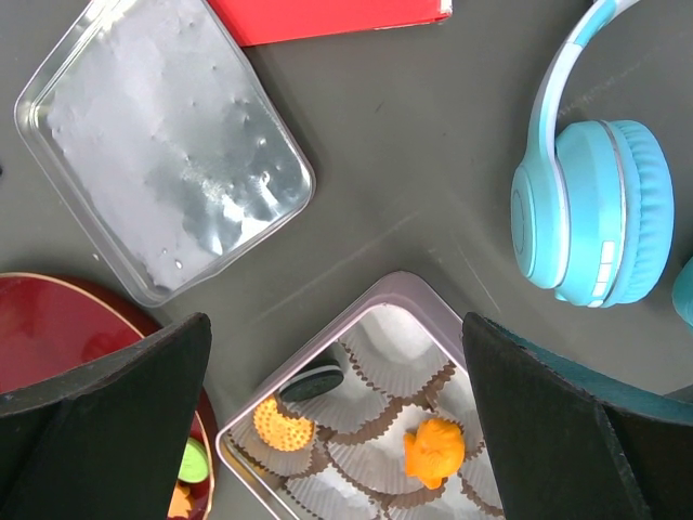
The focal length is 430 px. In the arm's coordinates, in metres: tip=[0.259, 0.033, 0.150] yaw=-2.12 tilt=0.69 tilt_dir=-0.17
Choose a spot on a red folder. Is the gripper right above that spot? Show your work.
Red folder: at (256, 22)
Spot straight below the gripper: (401, 246)
Gap right in the picture: about -0.088 m
Gap up in the picture: about 0.135 m
Picture right, in the arm's axes = (cos(yaw), sin(yaw)) = (cos(-2.12), sin(-2.12)) = (-0.522, -0.853)
Picture up, in the arm's axes = (-sin(yaw), cos(yaw)) = (0.853, -0.522)
Move = gap right * picture right + gap up * picture up = -0.088 * (-0.522, -0.853) + 0.135 * (0.853, -0.522) = (0.161, 0.005) m
Target = tip + move = (0.259, 0.033) + (0.161, 0.005) = (0.420, 0.038) m
Distance to move = sqrt(0.161^2 + 0.005^2) = 0.161 m
Lined up (within 0.02 m)? 0.161 >= 0.02, so no
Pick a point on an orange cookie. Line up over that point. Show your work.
Orange cookie: at (285, 433)
Spot straight below the gripper: (401, 246)
Gap right in the picture: about -0.080 m
Gap up in the picture: about -0.149 m
Picture right, in the arm's axes = (cos(yaw), sin(yaw)) = (cos(-2.12), sin(-2.12)) = (-0.522, -0.853)
Picture up, in the arm's axes = (-sin(yaw), cos(yaw)) = (0.853, -0.522)
Move = gap right * picture right + gap up * picture up = -0.080 * (-0.522, -0.853) + (-0.149) * (0.853, -0.522) = (-0.085, 0.146) m
Target = tip + move = (0.259, 0.033) + (-0.085, 0.146) = (0.174, 0.179) m
Distance to move = sqrt((-0.085)^2 + 0.146^2) = 0.169 m
Lined up before moving (within 0.02 m)? 0.169 >= 0.02, so no
